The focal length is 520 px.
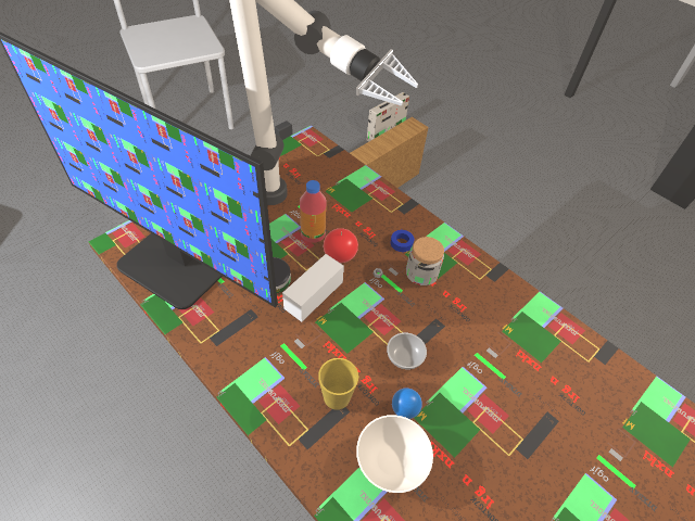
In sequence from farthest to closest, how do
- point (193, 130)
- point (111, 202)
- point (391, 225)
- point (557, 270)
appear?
point (557, 270), point (391, 225), point (111, 202), point (193, 130)

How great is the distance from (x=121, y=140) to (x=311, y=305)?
0.49 meters

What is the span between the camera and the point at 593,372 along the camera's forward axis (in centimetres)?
106.7

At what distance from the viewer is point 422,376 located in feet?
3.42

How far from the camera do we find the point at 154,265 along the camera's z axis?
3.847ft

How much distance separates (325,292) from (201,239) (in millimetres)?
288

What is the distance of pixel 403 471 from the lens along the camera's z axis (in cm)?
92.1

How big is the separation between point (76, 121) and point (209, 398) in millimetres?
1216

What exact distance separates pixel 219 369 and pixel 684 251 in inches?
94.03

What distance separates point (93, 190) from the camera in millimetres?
1152

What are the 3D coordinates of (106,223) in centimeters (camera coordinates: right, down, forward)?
(-112.8, -17.6, 242.0)

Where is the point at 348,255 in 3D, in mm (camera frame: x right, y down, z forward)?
(1, -11, 1172)

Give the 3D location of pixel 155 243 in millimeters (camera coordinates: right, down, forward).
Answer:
(-450, -40, 1212)

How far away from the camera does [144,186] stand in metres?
0.99

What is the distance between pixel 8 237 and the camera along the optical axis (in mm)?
2339

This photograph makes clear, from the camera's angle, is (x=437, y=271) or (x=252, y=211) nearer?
(x=252, y=211)

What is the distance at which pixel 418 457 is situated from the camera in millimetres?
927

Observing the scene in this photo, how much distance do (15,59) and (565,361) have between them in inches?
47.92

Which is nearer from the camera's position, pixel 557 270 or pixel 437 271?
pixel 437 271

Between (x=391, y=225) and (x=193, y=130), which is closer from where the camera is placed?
(x=193, y=130)

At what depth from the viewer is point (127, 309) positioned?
213.1 cm

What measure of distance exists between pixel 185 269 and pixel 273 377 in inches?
13.24

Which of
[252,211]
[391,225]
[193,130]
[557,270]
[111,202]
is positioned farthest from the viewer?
[557,270]
